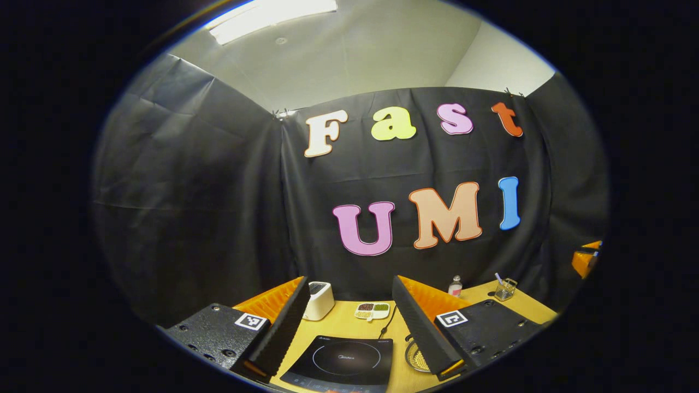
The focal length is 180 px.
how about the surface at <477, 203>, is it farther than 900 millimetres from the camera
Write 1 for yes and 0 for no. 0
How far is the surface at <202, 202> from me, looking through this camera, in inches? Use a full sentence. From the lens, the surface at <202, 202> is about 17.5 inches away.
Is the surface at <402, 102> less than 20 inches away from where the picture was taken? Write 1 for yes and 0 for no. 0
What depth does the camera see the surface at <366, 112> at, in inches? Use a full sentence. The distance between the lens and the surface at <366, 112> is 32.1 inches.
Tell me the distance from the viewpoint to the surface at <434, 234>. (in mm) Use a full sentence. The surface at <434, 234> appears at a camera distance of 699 millimetres.
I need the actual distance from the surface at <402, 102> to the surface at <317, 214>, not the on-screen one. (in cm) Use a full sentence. The surface at <402, 102> and the surface at <317, 214> sit about 81.2 centimetres from each other.
